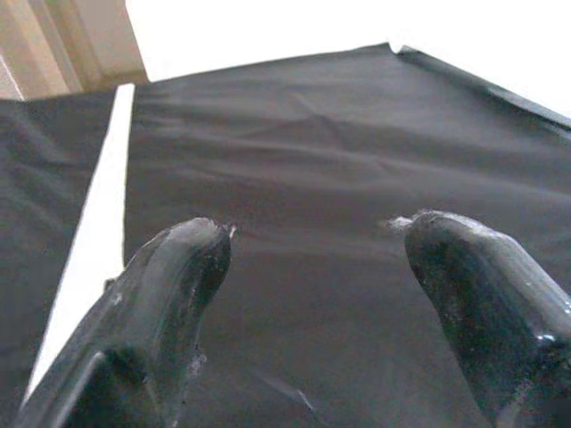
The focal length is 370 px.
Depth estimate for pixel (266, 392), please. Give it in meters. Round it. roughly 0.19 m
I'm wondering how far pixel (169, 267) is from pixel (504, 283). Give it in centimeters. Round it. roughly 6 cm
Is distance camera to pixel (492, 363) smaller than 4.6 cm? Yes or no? no
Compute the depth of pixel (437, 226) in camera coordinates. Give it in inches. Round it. roughly 3 in
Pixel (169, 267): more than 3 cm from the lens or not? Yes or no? yes
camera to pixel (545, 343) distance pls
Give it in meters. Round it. roughly 0.06 m
